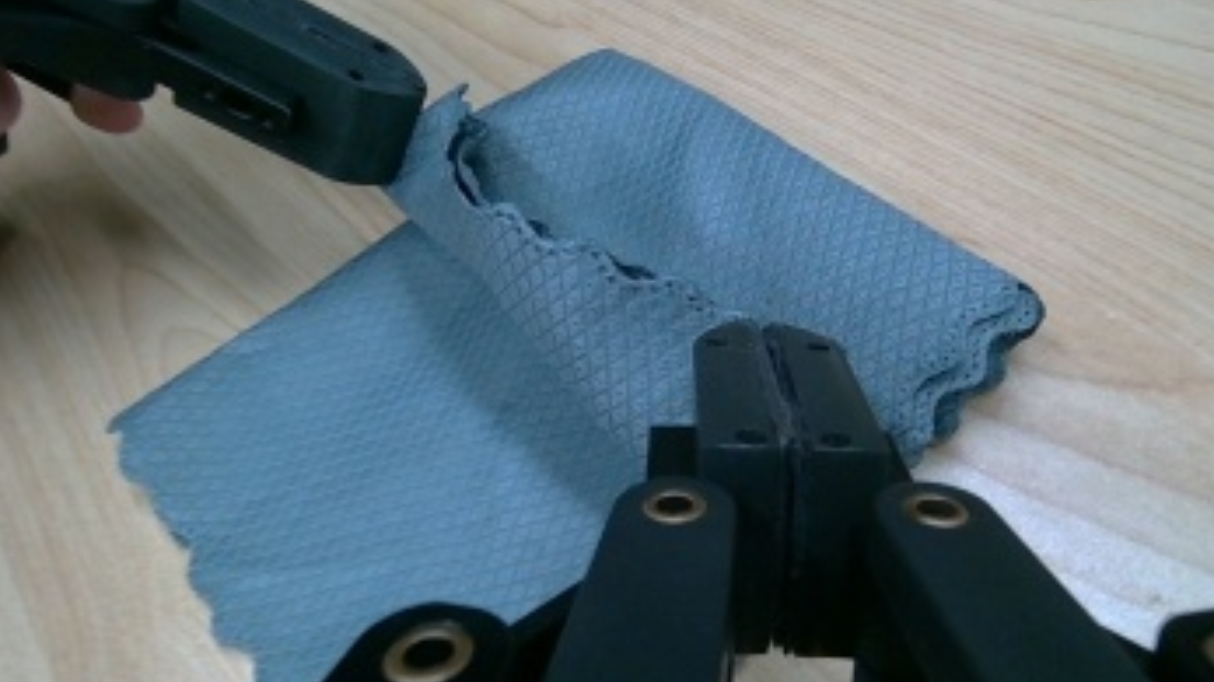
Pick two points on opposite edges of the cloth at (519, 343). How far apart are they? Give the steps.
True size ≈ 14.5 cm
Opposite edges: (154, 495), (872, 198)
Size in the image = √((872 − 154)² + (495 − 198)²) = 777 px
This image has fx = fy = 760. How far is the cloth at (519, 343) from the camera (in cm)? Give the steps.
Depth = focal length × true size / size in the image = 760 × 14.5 / 777 = 14.2 cm
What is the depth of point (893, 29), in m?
0.197
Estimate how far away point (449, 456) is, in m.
0.143
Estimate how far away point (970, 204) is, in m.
0.160
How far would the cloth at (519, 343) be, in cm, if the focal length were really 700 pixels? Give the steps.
Depth = focal length × true size / size in the image = 700 × 14.5 / 777 = 13.1 cm
